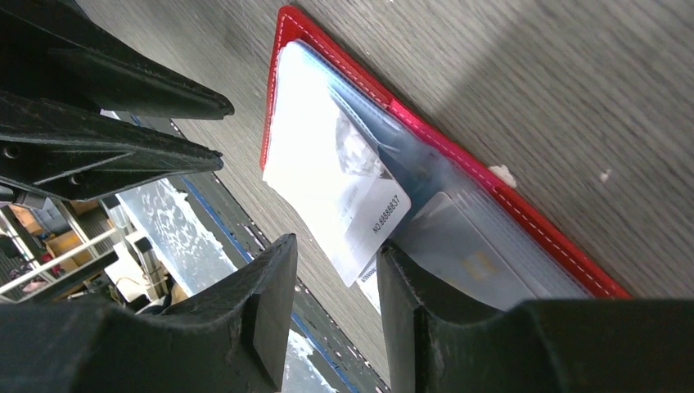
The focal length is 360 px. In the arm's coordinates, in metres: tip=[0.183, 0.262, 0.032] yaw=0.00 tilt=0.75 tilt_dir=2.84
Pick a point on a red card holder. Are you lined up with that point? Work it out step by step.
Red card holder: pixel (297, 28)
Where the gripper would land if lowered straight down: (350, 232)
Gap right in the picture: about -0.037 m
Gap up in the picture: about 0.076 m
Picture right, in the arm's axes = (cos(yaw), sin(yaw)) = (cos(0.00), sin(0.00)) = (1.000, 0.000)
Picture up, in the arm's axes = (-sin(yaw), cos(yaw)) = (0.000, 1.000)
Move = gap right * picture right + gap up * picture up = -0.037 * (1.000, 0.000) + 0.076 * (0.000, 1.000) = (-0.037, 0.076) m
New position = tip + move = (0.183, 0.262) + (-0.037, 0.076) = (0.146, 0.338) m
Length of the move = sqrt((-0.037)^2 + 0.076^2) = 0.085 m
Lined up (within 0.02 m)? 0.085 >= 0.02, so no
